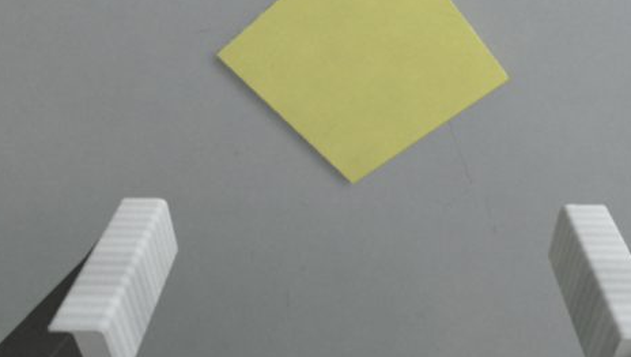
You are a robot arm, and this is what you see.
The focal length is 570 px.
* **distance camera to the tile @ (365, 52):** 20cm
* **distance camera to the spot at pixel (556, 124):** 22cm
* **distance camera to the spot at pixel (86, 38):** 21cm
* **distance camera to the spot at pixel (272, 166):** 24cm
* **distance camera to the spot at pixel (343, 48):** 20cm
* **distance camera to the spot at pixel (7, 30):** 21cm
